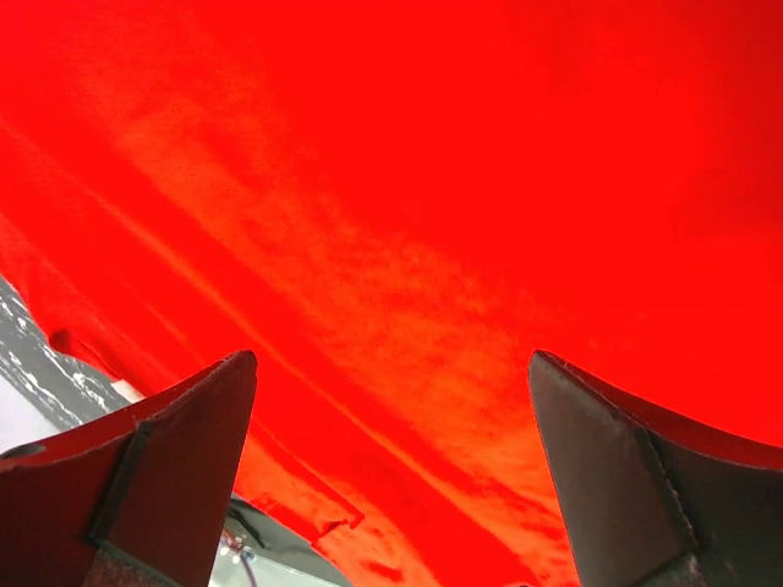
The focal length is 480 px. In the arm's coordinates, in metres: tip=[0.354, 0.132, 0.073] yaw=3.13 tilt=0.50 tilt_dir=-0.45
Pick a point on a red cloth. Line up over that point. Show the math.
Red cloth: at (393, 198)
Where the gripper would land: (460, 260)
Offset right in the image ≈ -0.029 m
Offset up in the image ≈ 0.022 m
Image right, in the arm's axes = (cos(yaw), sin(yaw)) = (cos(3.13), sin(3.13)) = (-1.000, 0.012)
Image up, in the arm's axes = (-sin(yaw), cos(yaw)) = (-0.012, -1.000)
Move = offset right · image right + offset up · image up = -0.029 · (-1.000, 0.012) + 0.022 · (-0.012, -1.000) = (0.029, -0.022) m
New position = tip + move = (0.354, 0.132) + (0.029, -0.022) = (0.383, 0.110) m
Distance to move = √(0.029² + (-0.022)²) = 0.036 m
Lined up before moving (within 0.02 m)? 0.036 ≥ 0.02, so no
